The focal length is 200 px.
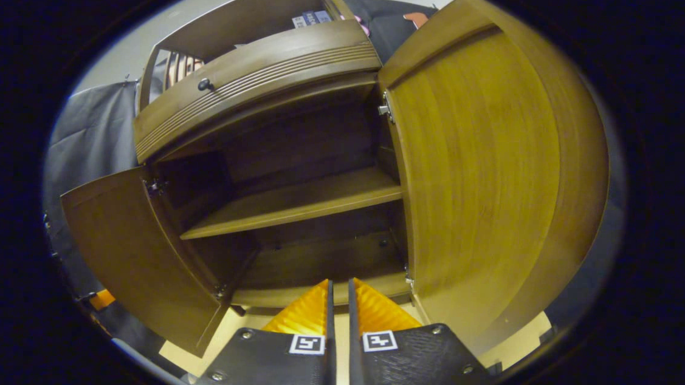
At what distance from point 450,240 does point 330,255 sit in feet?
1.676

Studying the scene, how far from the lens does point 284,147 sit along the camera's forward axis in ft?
1.887

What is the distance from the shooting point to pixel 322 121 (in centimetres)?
55.3

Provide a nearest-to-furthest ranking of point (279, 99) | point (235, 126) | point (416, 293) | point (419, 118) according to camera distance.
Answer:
point (419, 118), point (279, 99), point (235, 126), point (416, 293)

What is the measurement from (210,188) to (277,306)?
0.448m

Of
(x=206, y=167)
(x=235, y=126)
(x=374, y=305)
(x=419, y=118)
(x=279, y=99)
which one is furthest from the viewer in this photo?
(x=206, y=167)

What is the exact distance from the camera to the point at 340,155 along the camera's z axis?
58.8 cm

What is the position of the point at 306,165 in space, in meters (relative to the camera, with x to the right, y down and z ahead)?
(-0.113, -0.097, 0.596)

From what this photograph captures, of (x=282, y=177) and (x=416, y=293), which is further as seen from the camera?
(x=282, y=177)

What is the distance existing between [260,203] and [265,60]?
37.9cm

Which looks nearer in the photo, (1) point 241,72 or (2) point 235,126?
(1) point 241,72

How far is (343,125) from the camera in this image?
1.831ft

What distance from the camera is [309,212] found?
34.4 centimetres

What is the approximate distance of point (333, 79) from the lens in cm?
24.5

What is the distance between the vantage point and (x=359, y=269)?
545 mm

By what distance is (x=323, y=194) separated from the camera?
43.0 centimetres

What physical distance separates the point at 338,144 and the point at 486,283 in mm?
542

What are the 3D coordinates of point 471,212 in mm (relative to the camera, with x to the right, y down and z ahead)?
(113, 18, 143)

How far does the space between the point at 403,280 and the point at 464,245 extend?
1.168 ft

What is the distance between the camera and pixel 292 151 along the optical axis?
580 millimetres

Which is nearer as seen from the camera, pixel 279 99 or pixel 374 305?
pixel 374 305

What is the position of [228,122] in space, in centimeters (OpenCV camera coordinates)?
(-18.7, -13.4, 26.5)

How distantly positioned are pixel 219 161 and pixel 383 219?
0.653 meters
